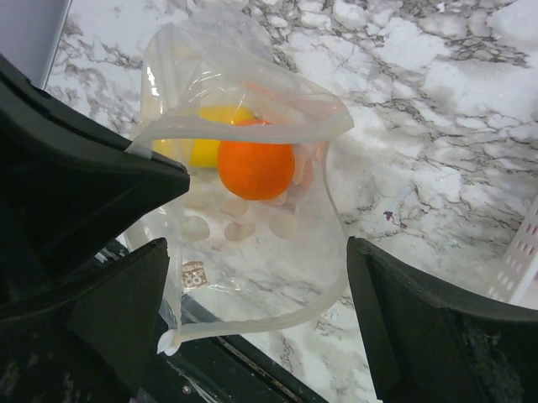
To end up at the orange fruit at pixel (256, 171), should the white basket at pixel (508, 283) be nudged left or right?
left
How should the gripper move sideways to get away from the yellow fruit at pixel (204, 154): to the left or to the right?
right
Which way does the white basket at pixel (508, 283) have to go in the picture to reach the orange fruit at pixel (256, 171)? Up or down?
up
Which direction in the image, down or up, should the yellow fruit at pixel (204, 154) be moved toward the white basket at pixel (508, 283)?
down
